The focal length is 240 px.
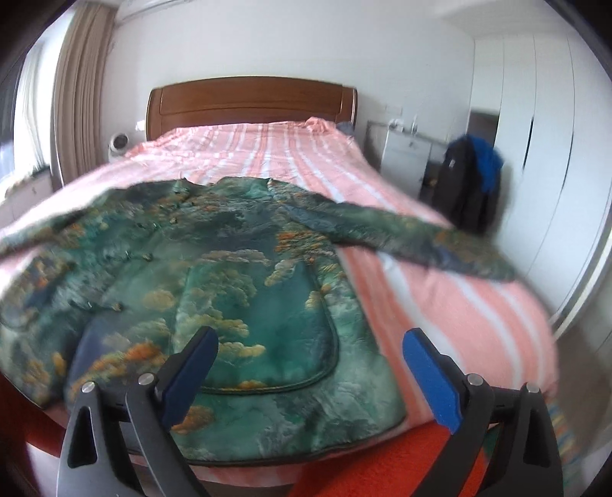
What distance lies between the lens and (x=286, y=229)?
13.37 inches

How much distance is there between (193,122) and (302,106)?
3.000ft

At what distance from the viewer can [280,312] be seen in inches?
8.23

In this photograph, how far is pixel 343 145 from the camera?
154.5 centimetres

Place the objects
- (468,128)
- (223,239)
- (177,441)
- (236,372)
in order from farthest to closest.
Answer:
(468,128) > (223,239) > (236,372) > (177,441)

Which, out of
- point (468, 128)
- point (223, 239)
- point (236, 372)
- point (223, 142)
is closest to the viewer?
point (236, 372)

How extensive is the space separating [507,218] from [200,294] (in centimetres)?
232.0

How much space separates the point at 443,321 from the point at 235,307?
0.246 meters

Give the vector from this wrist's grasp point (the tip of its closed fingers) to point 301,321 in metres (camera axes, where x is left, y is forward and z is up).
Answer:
(0.007, 0.072, -0.015)

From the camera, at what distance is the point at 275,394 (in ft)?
0.486

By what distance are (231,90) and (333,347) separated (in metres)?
2.066

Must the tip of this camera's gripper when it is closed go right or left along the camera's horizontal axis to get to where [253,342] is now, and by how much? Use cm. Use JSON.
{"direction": "left", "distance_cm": 4.6}

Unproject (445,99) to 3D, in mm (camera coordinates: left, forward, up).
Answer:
(-1513, 1789, 1801)

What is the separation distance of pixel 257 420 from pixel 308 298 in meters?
0.122

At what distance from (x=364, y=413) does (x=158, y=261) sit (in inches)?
10.73

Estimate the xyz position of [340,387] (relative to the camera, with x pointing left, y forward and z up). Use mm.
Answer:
(-23, 153, -91)

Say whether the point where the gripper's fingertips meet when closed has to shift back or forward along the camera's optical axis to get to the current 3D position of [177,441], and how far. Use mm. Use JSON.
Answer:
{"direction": "back", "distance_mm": 24}

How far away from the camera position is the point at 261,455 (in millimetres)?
111

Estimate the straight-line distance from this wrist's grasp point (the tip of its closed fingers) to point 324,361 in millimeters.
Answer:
59

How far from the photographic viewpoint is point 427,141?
1583mm

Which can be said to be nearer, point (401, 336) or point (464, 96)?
point (401, 336)

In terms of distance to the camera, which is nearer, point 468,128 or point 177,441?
point 177,441

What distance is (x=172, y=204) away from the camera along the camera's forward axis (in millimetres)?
410

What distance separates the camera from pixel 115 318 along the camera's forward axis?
6.60 inches

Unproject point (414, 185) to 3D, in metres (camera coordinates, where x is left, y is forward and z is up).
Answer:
(-0.901, 1.788, 0.665)

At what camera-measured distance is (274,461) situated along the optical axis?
4.41 inches
